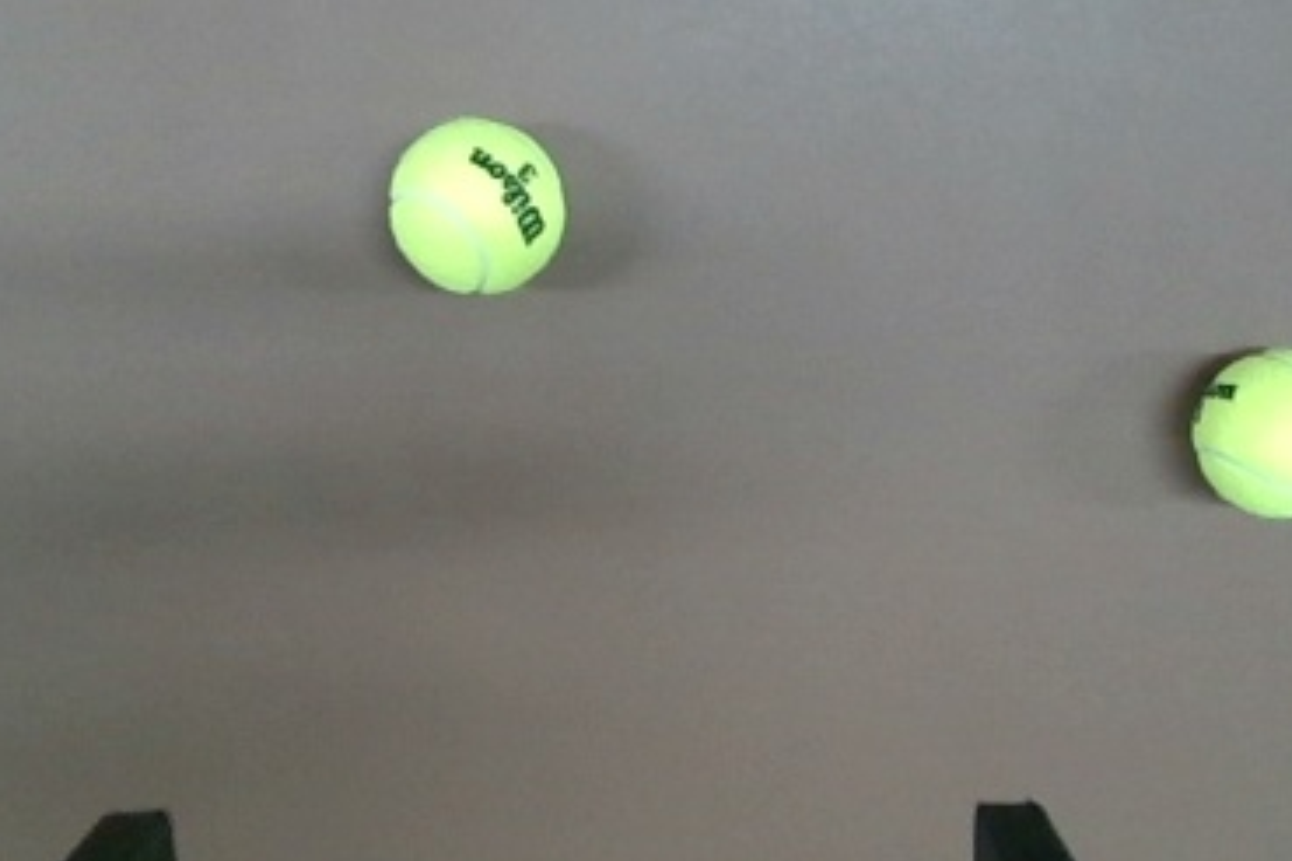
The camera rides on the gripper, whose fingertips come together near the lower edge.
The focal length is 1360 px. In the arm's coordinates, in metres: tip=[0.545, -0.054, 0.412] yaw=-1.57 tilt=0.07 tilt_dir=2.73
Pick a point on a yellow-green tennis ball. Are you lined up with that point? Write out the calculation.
Yellow-green tennis ball: pixel (474, 211)
Spot straight below the gripper: (656, 307)
Gap right in the image ≈ -0.066 m
Gap up in the image ≈ 0.046 m
Image right, in the arm's axes = (cos(yaw), sin(yaw)) = (cos(-1.57), sin(-1.57)) = (0.001, -1.000)
Image up, in the arm's axes = (-sin(yaw), cos(yaw)) = (1.000, 0.001)
Move = gap right · image right + gap up · image up = -0.066 · (0.001, -1.000) + 0.046 · (1.000, 0.001) = (0.046, 0.066) m
Target = tip + move = (0.545, -0.054) + (0.046, 0.066) = (0.591, 0.012) m
Length of the move = √(0.046² + 0.066²) = 0.080 m
Lined up (within 0.02 m)? 0.080 ≥ 0.02, so no
